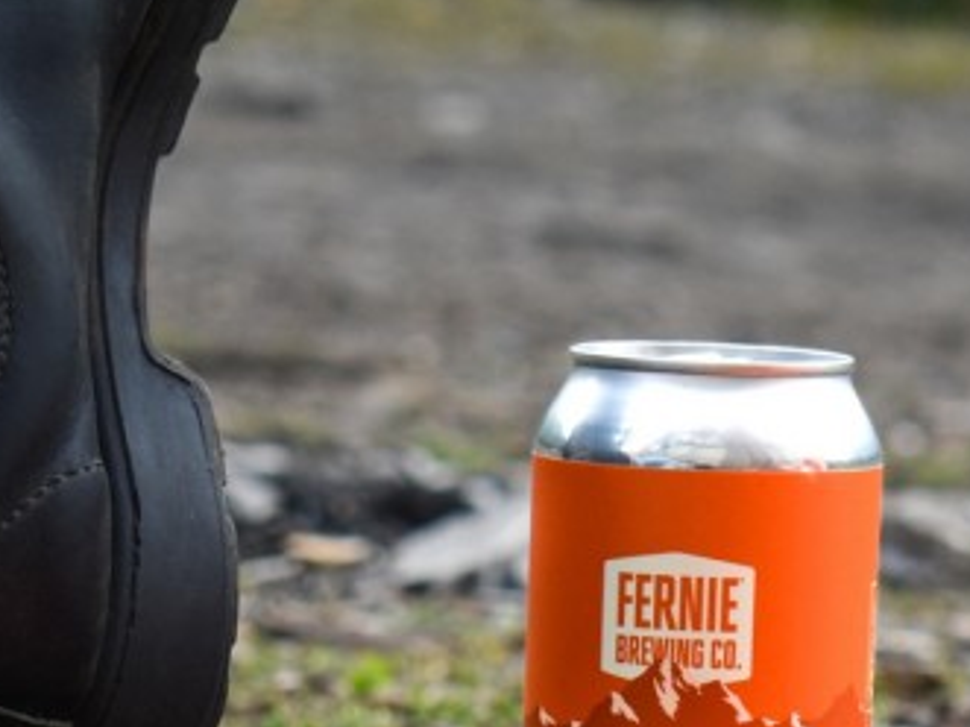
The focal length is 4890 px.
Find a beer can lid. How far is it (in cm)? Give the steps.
Position in the image: (710, 359)
Edge pixels: (569, 353), (854, 364)
Size in pixels = √((854 − 569)² + (364 − 353)²) = 285 px
Real size ≈ 5.4 cm
Depth = focal length × real size ÷ size in pixels = 4890 × 5.4 ÷ 285 = 92.7 cm
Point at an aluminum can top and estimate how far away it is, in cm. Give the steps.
Position in the image: (710, 408)
Edge pixels: (552, 403), (865, 414)
Size in pixels = √((865 − 552)² + (414 − 403)²) = 313 px
Real size ≈ 5.9 cm
Depth = focal length × real size ÷ size in pixels = 4890 × 5.9 ÷ 313 = 92.2 cm
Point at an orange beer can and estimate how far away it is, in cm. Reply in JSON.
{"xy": [693, 663], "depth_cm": 91.8}
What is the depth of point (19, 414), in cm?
92.8
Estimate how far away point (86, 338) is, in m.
0.945
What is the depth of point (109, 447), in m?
0.947
